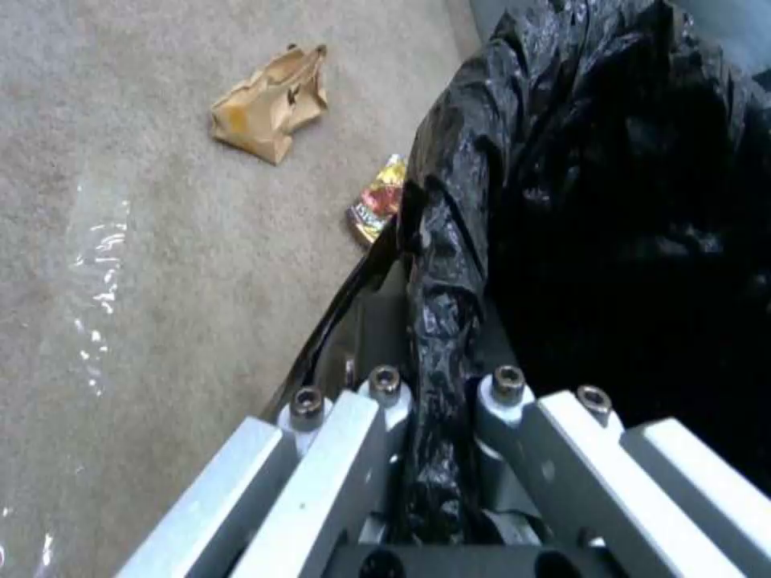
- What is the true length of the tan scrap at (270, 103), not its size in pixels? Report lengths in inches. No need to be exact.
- Along its longest axis, the tan scrap at (270, 103) measures 7 in.
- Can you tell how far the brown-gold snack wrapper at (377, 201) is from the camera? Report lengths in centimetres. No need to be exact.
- From the viewpoint of this photo, the brown-gold snack wrapper at (377, 201) is 58 cm away.
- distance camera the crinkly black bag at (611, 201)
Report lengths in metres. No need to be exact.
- The crinkly black bag at (611, 201) has a depth from the camera of 0.18 m.
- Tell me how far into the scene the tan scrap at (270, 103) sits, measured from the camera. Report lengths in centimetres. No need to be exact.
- The distance from the camera to the tan scrap at (270, 103) is 50 cm.
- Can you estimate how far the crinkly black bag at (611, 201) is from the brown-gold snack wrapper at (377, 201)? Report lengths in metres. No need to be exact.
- The distance from the brown-gold snack wrapper at (377, 201) to the crinkly black bag at (611, 201) is 0.42 m.
